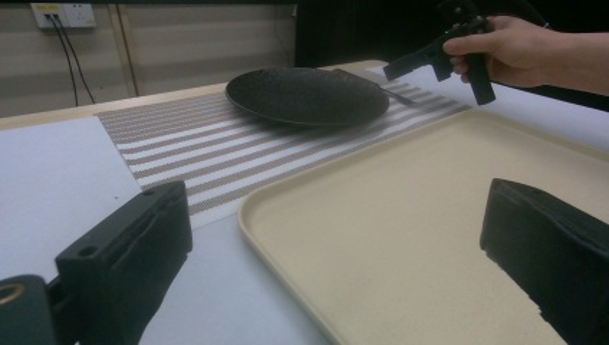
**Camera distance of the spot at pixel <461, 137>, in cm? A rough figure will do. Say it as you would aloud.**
thirty-six centimetres

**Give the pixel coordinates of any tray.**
<431, 216>

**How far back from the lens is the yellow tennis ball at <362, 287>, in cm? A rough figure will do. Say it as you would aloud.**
no yellow tennis ball visible

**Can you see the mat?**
yes

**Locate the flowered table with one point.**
not in view

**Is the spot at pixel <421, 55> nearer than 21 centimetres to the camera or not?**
no

